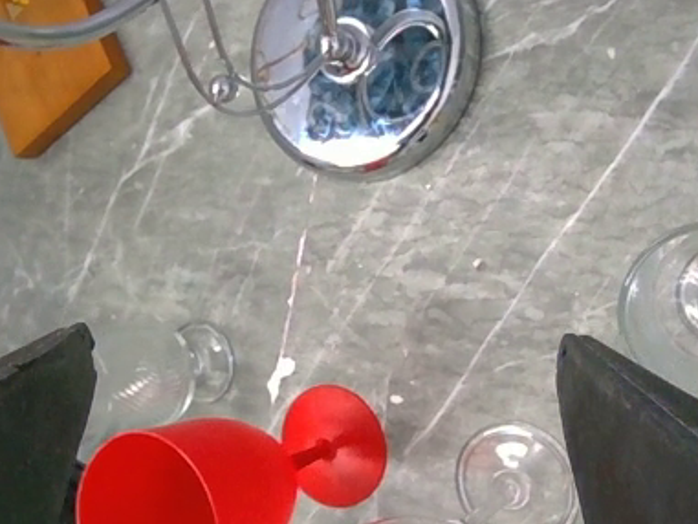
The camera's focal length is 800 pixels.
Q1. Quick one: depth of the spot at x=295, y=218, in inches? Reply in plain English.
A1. The spot at x=295, y=218 has a depth from the camera of 19.8 inches.

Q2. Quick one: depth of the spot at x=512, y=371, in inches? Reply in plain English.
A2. The spot at x=512, y=371 has a depth from the camera of 17.2 inches.

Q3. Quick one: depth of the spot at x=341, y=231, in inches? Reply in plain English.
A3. The spot at x=341, y=231 has a depth from the camera of 19.2 inches.

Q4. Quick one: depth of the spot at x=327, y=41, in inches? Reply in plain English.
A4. The spot at x=327, y=41 has a depth from the camera of 17.3 inches.

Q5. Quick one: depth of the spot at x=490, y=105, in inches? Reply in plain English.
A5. The spot at x=490, y=105 has a depth from the camera of 17.3 inches.

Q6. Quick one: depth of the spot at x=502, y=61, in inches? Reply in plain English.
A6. The spot at x=502, y=61 has a depth from the camera of 17.1 inches.

